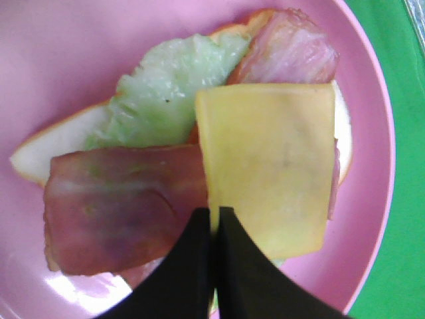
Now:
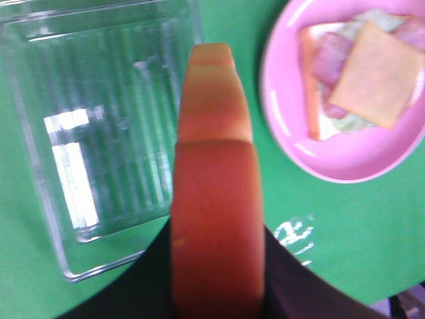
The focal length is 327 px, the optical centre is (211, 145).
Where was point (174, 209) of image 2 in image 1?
moved
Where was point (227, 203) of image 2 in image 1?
moved
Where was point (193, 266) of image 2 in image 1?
moved
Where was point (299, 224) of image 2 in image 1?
out of view
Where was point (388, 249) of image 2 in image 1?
out of view
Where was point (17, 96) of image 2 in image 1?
out of view
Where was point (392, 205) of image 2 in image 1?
[373, 310]
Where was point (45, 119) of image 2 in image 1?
out of view
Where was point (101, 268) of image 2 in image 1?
out of view
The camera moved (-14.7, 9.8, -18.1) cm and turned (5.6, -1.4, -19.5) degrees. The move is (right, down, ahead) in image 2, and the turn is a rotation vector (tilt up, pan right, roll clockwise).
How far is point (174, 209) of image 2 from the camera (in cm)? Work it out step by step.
Same point in image 1: it moved, so can't triangulate
Depth by eye: about 6.2 cm
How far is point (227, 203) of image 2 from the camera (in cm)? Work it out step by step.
Same point in image 1: it moved, so can't triangulate
Depth by eye: about 6.1 cm
